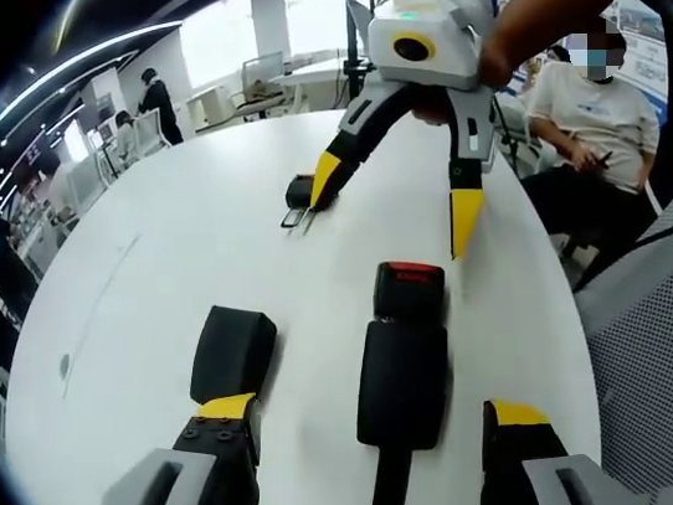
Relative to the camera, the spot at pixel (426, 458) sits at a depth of 11 cm.
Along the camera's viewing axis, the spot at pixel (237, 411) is 9 cm out.
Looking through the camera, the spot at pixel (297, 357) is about 17 cm away.
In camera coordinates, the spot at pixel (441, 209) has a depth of 26 cm.
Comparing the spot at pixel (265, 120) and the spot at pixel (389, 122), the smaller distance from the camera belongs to the spot at pixel (389, 122).
